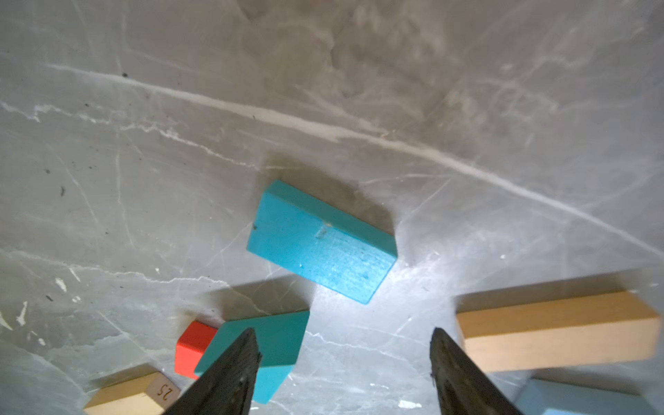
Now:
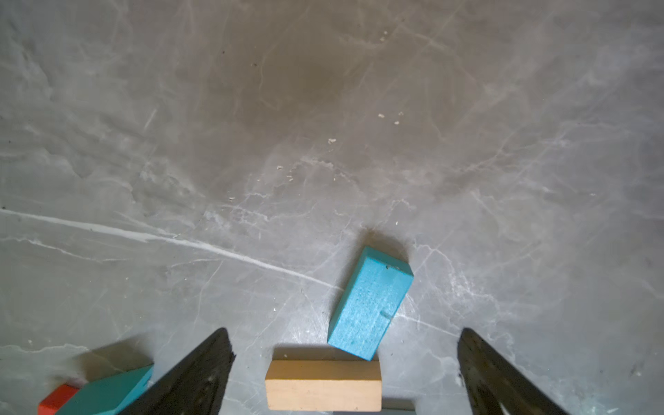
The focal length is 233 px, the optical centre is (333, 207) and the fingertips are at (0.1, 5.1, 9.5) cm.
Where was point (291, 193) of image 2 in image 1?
[624, 61]
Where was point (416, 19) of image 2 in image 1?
out of view
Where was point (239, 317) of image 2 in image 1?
[444, 264]
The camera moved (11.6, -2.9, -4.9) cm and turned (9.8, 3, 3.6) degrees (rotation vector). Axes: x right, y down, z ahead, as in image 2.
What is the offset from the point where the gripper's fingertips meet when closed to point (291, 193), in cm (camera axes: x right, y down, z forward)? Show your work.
In image 1: (624, 61)
Lens distortion: small
With the camera's turn undone = (624, 61) rotated by (-9.8, -3, -3.6) degrees = (565, 103)
Shift in x = 565 − 291 = 274 px
Pixels from centre = 565 − 333 = 232 px
Depth = (focal length × move right − pixels from centre × move ahead) ÷ shift = (233 × 11.6 − 232 × (-4.9)) ÷ 274 = (2702.8 − (-1136.8)) ÷ 274 = 3839.6 ÷ 274 = 14.0 cm
Right of the camera = (x − centre x) × depth ÷ focal length = (291 − 333) × 14.0 ÷ 233 = -2.5 cm
Down from the camera = (y − centre y) × depth ÷ focal length = (193 − 207) × 14.0 ÷ 233 = -0.8 cm
From the fingertips = (right, down, depth) − fingertips = (-2.5, -0.8, 14.0) − (0.1, 5.1, 9.5) = (-2.6, -5.9, 4.5) cm
Between the fingers? no
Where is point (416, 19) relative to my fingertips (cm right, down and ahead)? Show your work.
In image 1: out of view, so can't triangulate
Depth ≈ 11.6 cm
Right of the camera ≈ 4.1 cm
Down from the camera ≈ -8.7 cm
From the fingertips = (right, down, depth) − fingertips = (4.1, -8.7, 11.6) − (0.1, 5.1, 9.5) = (4.0, -13.8, 2.1) cm
Between the fingers? no
